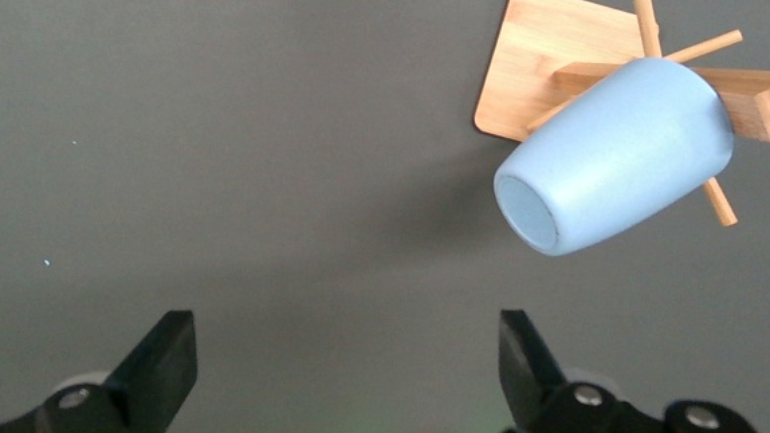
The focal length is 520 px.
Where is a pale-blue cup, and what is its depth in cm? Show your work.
Location: (640, 140)
Opposite edges: (513, 227), (712, 90)
Apparent span = √((712 - 513)² + (227 - 90)²) = 242 px
Physical span ≈ 12.2 cm
Depth = focal length × physical span / apparent span = 520 × 12.2 / 242 = 26.2 cm
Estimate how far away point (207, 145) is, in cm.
60.0
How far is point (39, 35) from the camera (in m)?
0.592
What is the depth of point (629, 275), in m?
0.594
